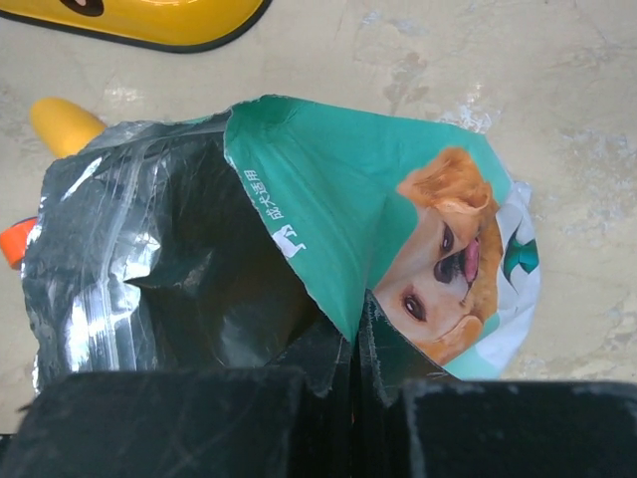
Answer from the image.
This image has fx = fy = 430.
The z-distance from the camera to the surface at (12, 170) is 51 cm.
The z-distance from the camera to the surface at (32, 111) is 50 cm.
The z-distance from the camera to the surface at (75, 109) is 49 cm.
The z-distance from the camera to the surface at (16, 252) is 45 cm.
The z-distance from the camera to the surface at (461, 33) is 45 cm.
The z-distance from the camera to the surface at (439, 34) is 46 cm.
